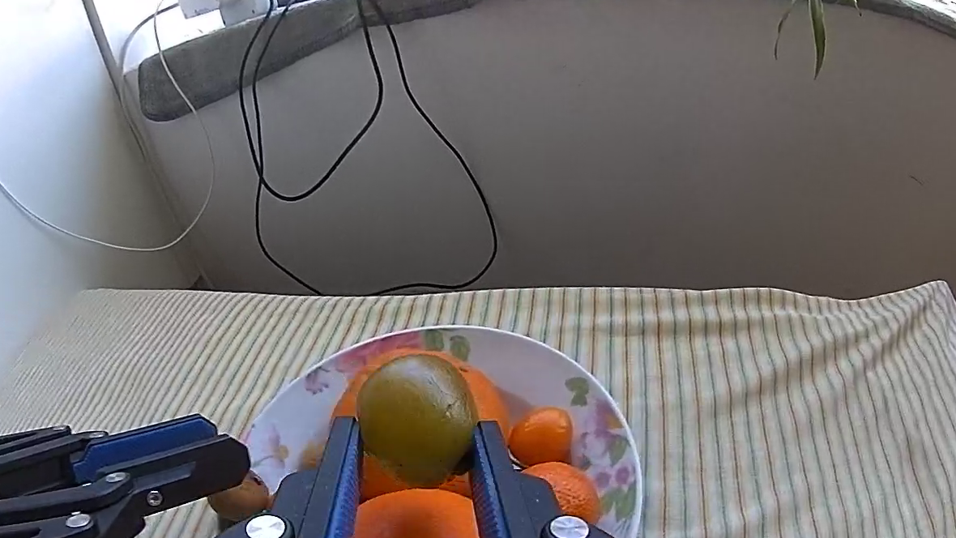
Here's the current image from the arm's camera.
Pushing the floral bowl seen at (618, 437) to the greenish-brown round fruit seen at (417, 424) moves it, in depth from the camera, closer
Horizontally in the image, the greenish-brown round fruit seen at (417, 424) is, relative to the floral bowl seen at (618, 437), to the left.
